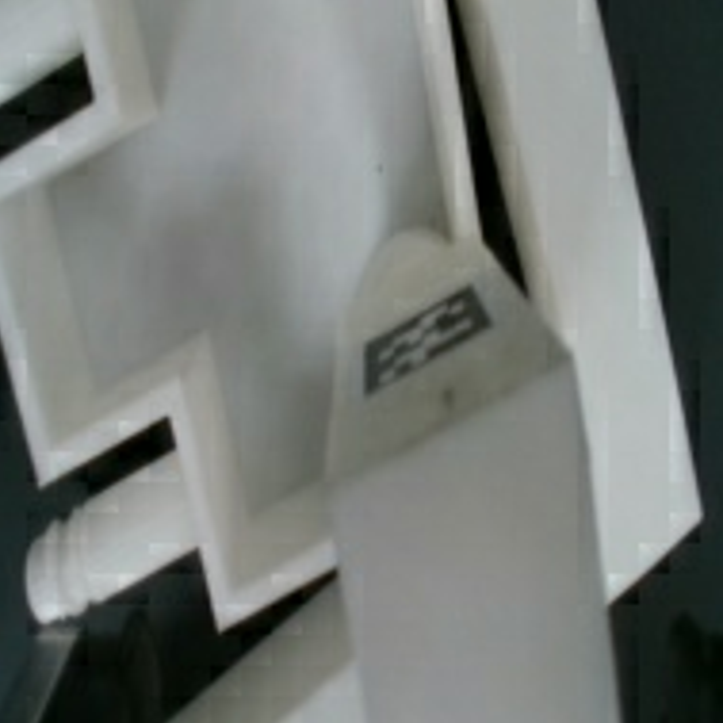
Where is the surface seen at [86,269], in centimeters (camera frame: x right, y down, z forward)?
(-7.0, -1.3, 15.6)

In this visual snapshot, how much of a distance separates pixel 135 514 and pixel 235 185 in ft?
0.170

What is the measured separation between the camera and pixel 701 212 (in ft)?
0.517

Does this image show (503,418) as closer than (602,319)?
Yes

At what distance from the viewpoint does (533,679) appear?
0.246ft

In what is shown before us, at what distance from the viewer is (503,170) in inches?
5.49

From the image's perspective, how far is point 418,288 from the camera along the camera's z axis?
0.409ft

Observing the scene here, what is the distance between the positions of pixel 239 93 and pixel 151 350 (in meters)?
0.044

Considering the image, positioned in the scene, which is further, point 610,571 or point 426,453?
point 610,571

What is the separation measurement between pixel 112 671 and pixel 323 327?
87 mm

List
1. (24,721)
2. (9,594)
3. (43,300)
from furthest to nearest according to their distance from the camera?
(9,594) > (43,300) > (24,721)

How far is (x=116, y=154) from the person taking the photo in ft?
0.501

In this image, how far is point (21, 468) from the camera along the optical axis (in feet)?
0.548

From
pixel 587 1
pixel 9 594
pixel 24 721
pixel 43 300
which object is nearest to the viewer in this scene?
pixel 24 721

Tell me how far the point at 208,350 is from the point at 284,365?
0.064 ft

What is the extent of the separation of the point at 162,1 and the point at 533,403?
11.6cm

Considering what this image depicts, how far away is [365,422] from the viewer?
84 mm

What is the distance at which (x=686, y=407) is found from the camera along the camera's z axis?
0.165 meters

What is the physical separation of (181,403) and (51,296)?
4.0 cm

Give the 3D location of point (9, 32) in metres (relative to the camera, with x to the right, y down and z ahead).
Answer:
(-0.077, -0.040, 0.133)

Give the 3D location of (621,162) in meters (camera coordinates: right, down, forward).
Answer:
(0.055, -0.023, 0.126)

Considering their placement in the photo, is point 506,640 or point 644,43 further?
point 644,43

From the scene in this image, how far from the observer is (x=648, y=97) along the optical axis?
0.503 ft
